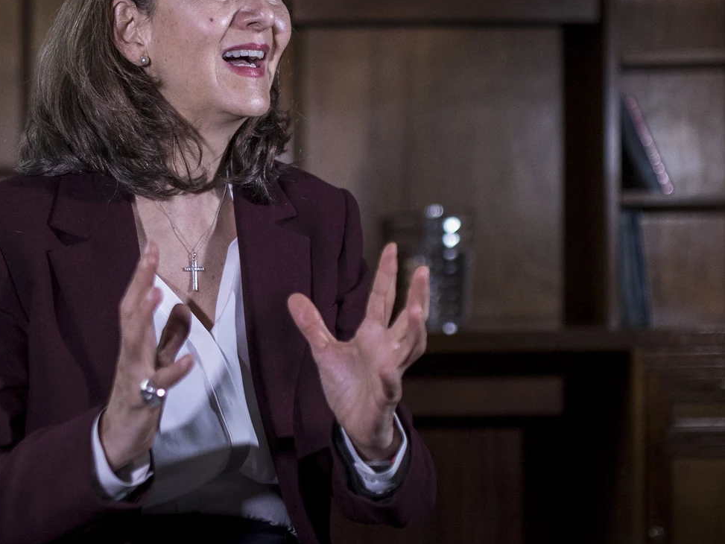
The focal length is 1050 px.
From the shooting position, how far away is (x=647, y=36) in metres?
3.06

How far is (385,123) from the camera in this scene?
3027 mm

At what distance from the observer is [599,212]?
281cm

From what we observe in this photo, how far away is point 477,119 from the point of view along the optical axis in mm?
3046

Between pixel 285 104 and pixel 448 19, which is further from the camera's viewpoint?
pixel 448 19

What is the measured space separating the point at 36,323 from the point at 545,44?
7.37 feet

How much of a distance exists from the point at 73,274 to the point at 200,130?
0.29 metres

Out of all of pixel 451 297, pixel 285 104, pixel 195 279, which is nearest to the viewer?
pixel 195 279

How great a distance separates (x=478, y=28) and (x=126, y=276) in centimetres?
209

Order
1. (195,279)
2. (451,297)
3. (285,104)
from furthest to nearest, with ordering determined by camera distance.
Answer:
(451,297) > (285,104) > (195,279)

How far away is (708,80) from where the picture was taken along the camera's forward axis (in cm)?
308

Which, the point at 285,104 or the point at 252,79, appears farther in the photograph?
the point at 285,104

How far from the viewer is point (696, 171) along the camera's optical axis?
309cm

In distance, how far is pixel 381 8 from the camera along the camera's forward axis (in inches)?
111

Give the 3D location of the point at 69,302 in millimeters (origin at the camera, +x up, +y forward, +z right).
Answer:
(-33, 1125, -318)

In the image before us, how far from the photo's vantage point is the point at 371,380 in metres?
1.01

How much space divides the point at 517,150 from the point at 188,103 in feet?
6.10

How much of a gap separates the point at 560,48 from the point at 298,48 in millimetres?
748

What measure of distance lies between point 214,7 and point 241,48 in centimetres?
6

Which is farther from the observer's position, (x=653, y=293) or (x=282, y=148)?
(x=653, y=293)

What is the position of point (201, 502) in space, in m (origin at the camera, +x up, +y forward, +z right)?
(-0.26, 1.16, -0.18)

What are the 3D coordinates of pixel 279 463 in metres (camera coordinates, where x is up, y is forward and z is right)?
(-0.21, 1.14, -0.09)

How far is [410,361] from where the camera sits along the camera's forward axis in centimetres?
100
